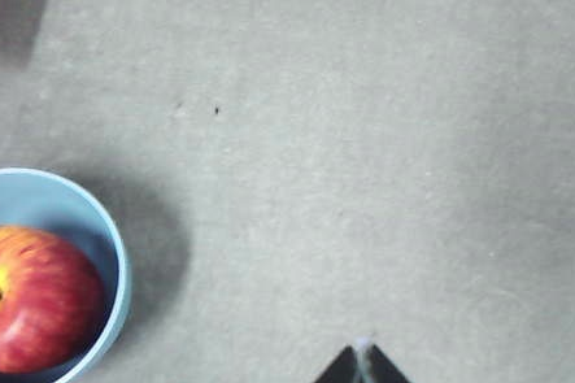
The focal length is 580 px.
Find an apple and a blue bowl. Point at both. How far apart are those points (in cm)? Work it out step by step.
Apple: at (22, 295), depth: about 27.4 cm
Blue bowl: at (34, 197), depth: about 32.2 cm
Gap in the image plane: about 5.4 cm
Depth gap = 32.2 - 27.4 = 4.8 cm
Straight-line distance = sqrt(gap in the image plane^2 + depth gap^2) = sqrt(5.4^2 + 4.8^2) = 7.2 cm
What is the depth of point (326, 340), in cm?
34.2
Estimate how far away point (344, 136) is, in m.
0.375
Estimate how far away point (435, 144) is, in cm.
37.6
